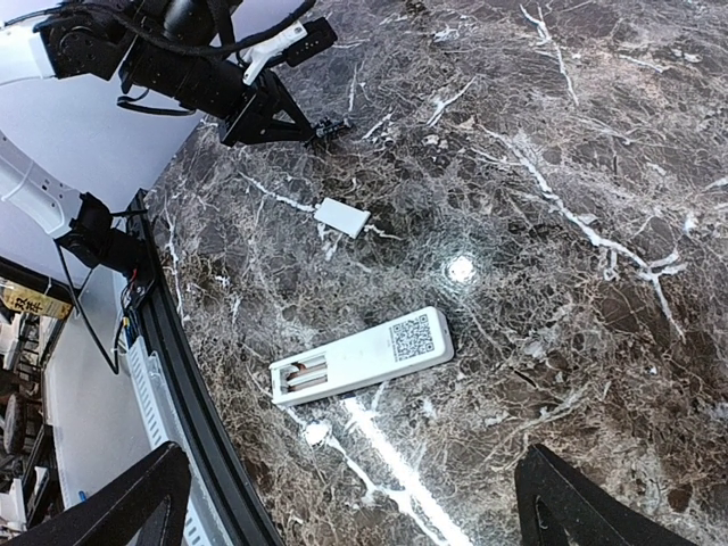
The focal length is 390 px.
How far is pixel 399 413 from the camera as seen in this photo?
258 mm

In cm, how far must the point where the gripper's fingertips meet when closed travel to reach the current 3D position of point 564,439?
16.6

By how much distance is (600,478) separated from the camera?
17.2 cm

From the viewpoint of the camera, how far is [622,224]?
21.4 cm

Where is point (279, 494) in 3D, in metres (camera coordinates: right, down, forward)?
(-0.061, 0.182, 0.284)

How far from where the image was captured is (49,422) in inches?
24.92

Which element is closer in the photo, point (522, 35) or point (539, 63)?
point (539, 63)

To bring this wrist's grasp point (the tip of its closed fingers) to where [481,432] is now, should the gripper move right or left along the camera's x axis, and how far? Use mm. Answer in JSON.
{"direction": "right", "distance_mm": 80}

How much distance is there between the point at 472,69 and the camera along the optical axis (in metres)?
0.332

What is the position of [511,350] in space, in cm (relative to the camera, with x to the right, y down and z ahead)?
(10.1, 4.9, 23.2)

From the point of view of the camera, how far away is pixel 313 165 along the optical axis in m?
0.406

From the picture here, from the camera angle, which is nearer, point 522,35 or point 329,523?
point 329,523

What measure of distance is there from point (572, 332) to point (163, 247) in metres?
0.543

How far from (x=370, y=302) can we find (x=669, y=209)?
9.16 inches

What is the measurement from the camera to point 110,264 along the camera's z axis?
521 mm

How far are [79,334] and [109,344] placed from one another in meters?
0.189

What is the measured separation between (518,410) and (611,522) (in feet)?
0.573

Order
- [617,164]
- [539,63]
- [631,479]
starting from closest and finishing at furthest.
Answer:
[631,479]
[617,164]
[539,63]

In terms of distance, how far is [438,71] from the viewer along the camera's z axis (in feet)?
1.169

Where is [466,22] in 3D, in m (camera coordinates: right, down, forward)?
(0.127, -0.282, 0.362)

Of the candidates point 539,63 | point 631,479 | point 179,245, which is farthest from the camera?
point 179,245

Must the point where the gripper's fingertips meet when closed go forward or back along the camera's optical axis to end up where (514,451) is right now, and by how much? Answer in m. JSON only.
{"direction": "forward", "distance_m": 0.113}

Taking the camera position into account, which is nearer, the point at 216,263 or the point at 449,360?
the point at 449,360

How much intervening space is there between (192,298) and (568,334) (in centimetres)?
40.2

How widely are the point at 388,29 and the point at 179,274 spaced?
1.393 ft

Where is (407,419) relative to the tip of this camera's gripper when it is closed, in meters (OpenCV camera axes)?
(0.037, 0.048, 0.160)

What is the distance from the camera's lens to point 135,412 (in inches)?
17.14
